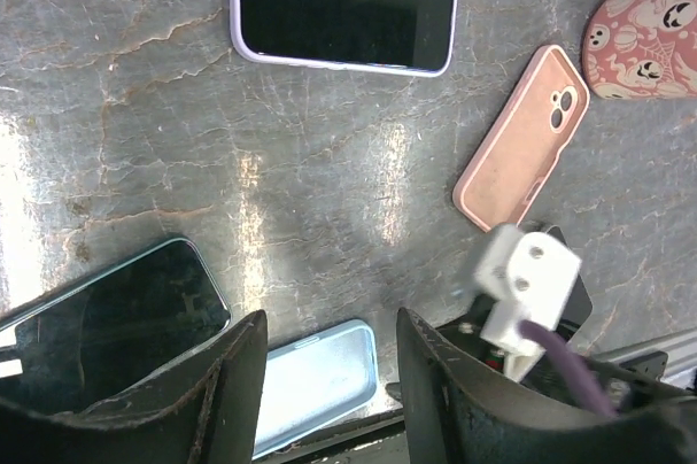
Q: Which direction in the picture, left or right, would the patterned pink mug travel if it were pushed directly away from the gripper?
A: Right
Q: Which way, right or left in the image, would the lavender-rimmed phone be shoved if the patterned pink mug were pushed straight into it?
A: Left
